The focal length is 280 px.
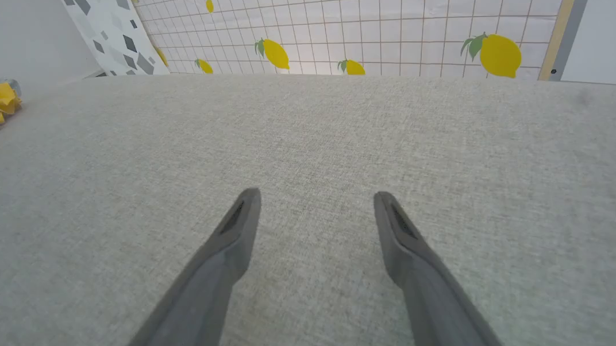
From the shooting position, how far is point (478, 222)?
0.117m

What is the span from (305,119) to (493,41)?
1.949ft

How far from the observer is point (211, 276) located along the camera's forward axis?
7.5 centimetres

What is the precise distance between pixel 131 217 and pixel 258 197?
0.310 ft

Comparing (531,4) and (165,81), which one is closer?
(165,81)

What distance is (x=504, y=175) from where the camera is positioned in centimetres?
13.4

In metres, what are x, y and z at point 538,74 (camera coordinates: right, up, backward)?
(0.491, 0.209, -0.590)

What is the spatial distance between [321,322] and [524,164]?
0.401ft

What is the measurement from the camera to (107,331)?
108 millimetres

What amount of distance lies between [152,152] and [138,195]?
0.051m

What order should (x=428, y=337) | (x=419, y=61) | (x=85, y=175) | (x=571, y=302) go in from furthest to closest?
(x=419, y=61)
(x=85, y=175)
(x=571, y=302)
(x=428, y=337)

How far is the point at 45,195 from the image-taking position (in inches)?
7.54

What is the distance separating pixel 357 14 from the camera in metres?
0.681

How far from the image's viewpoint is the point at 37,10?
1.385 meters

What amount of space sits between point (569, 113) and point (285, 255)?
0.184 metres

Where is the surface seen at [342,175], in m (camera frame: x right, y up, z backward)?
(0.019, -0.002, -0.154)

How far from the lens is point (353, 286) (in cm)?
10.5

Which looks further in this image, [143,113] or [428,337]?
[143,113]

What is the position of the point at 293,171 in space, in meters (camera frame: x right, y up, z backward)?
(-0.007, 0.001, -0.164)

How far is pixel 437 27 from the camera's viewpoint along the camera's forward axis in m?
0.621

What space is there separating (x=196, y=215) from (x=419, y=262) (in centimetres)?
11.3

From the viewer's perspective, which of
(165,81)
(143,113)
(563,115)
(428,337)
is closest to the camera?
(428,337)

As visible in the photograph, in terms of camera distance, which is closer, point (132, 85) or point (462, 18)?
point (132, 85)
